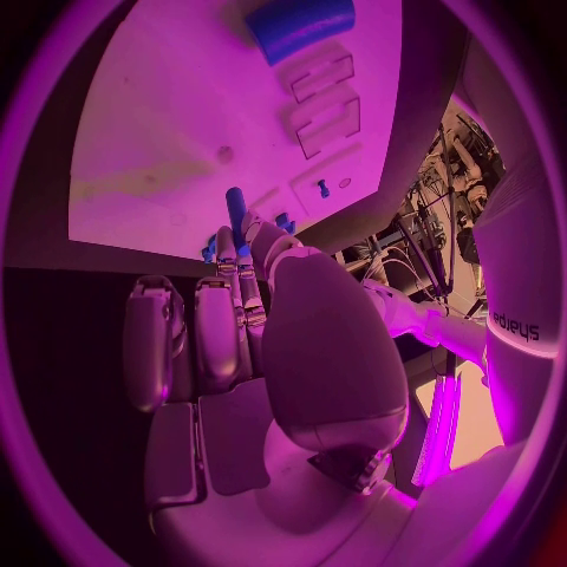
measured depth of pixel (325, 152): 18 centimeters
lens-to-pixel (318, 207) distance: 29 centimeters
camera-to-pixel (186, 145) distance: 11 centimeters
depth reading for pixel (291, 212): 27 centimeters
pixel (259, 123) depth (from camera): 12 centimeters
